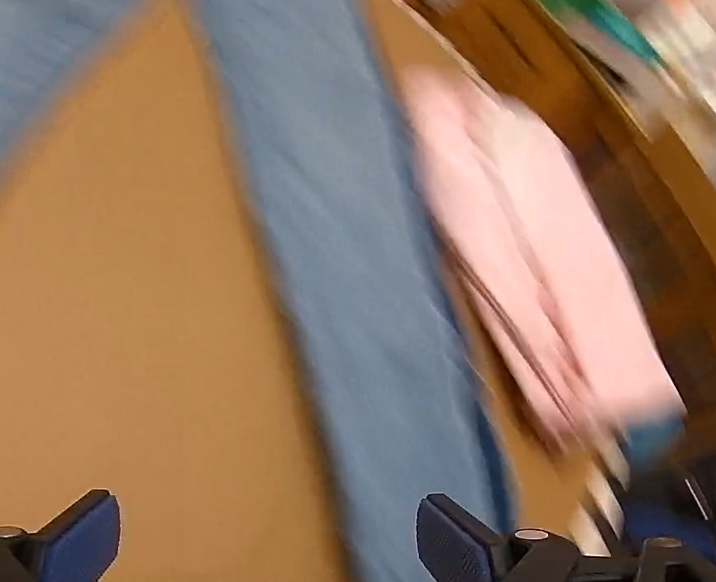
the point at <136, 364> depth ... 0.277 m
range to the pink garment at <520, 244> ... 0.502 m
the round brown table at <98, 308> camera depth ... 0.281 m
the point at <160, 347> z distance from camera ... 0.290 m
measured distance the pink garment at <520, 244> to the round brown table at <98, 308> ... 0.347 m
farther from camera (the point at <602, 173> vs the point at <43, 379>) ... The point at <602, 173>
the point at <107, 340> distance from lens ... 0.274 m
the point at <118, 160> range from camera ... 0.343 m
